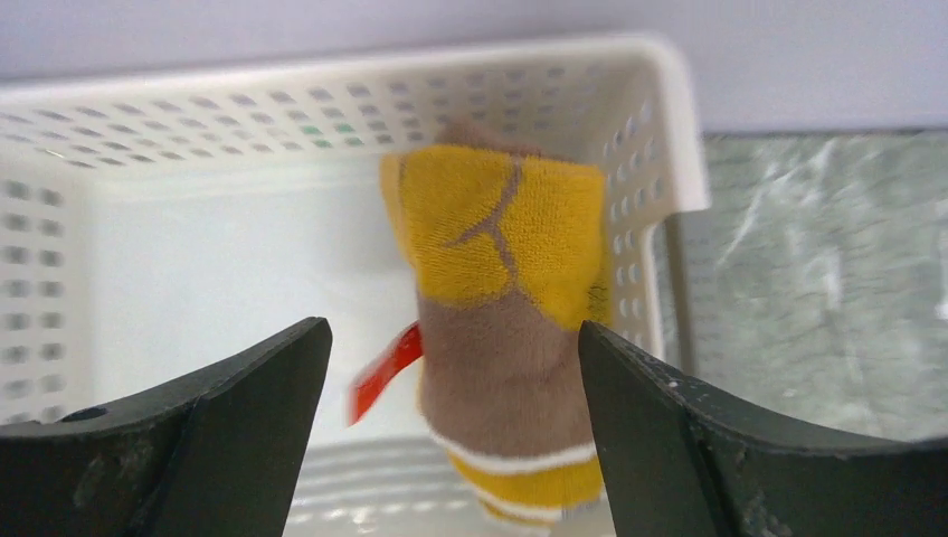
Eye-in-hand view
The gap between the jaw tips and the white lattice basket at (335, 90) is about 10 centimeters.
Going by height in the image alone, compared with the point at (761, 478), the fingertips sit higher.
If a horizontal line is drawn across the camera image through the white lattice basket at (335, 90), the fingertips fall below it.
